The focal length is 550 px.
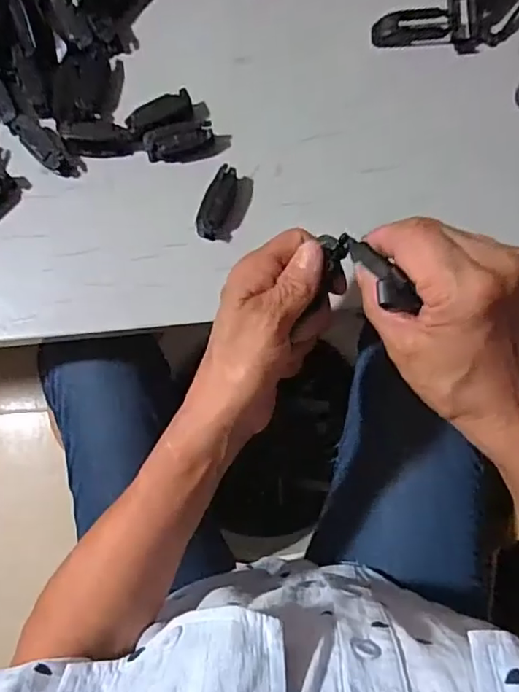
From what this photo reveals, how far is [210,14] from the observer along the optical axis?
447 mm

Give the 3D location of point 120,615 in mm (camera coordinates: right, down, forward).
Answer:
(-83, 163, 308)

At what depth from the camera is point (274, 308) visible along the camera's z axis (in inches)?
11.54

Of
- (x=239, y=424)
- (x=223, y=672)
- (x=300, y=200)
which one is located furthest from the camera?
(x=300, y=200)

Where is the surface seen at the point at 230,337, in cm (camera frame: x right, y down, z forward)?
(-1.6, -0.3, 29.0)

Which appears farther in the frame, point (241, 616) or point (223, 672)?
point (241, 616)

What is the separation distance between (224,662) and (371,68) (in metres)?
0.40

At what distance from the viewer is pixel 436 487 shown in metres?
0.45

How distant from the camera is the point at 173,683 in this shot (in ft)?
0.70

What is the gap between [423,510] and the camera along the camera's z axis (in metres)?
0.45

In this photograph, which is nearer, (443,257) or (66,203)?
(443,257)

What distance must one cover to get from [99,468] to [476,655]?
324mm

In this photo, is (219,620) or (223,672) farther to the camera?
(219,620)

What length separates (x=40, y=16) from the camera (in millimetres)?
420

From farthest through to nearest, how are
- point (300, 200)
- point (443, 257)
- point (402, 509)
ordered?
point (402, 509) → point (300, 200) → point (443, 257)

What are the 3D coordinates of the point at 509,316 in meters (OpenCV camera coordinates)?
(0.114, -0.011, 0.271)

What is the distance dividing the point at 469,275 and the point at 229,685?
7.95 inches

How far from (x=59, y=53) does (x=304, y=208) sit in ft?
0.69

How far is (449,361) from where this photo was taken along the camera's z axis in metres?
0.28

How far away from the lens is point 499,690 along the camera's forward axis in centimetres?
21.9

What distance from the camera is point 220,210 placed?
404mm

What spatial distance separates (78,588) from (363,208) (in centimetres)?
31.1

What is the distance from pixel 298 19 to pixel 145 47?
11.4cm
